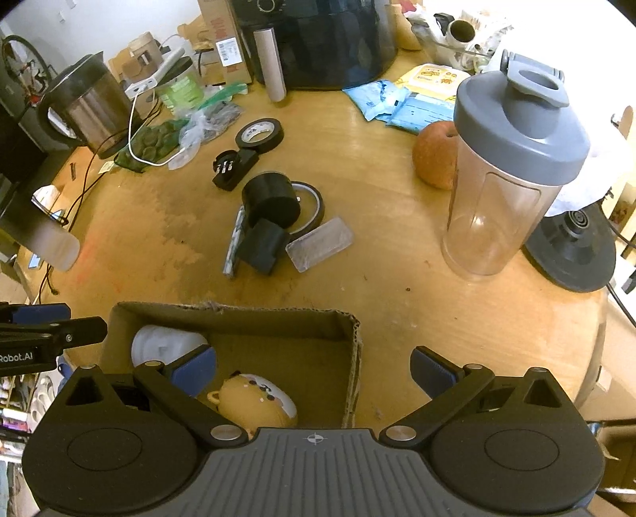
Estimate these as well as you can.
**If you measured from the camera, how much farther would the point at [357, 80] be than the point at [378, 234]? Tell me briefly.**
11.6 cm, approximately.

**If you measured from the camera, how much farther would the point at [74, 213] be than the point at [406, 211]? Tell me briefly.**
17.9 cm, approximately.

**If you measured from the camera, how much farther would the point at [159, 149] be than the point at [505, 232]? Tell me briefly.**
27.8 cm, approximately.

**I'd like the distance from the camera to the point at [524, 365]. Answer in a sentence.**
The depth is 21.3 cm.

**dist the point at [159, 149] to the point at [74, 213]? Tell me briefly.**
Around 26.2 cm.

